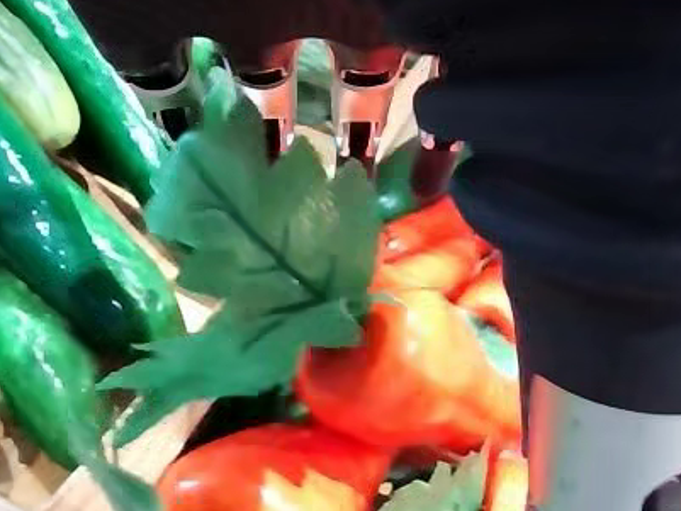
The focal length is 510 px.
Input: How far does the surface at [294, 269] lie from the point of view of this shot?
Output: 13.0cm.
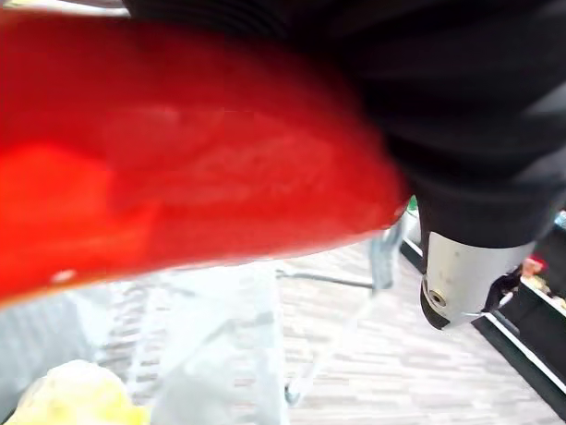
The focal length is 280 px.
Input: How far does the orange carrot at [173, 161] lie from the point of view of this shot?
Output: 6.0cm.
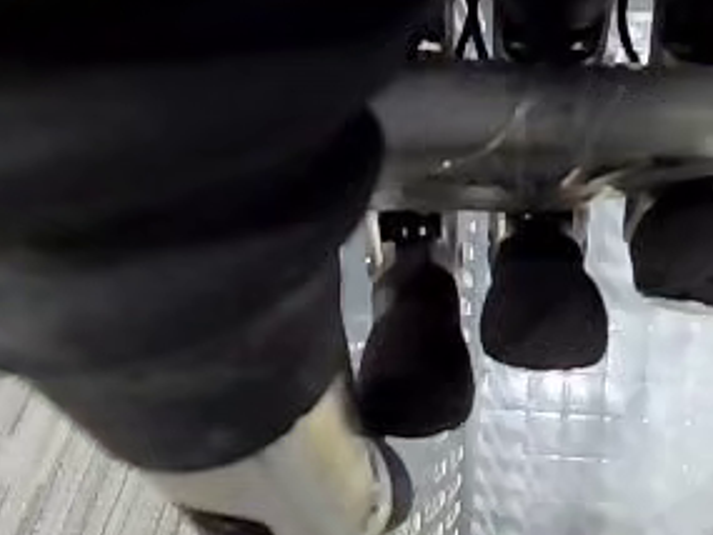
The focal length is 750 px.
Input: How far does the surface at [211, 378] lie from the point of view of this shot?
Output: 6.3cm.
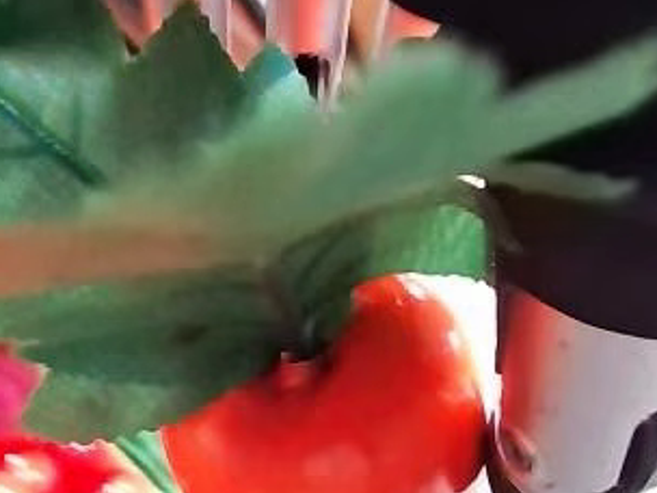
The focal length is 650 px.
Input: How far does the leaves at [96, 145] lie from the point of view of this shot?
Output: 8.1cm.
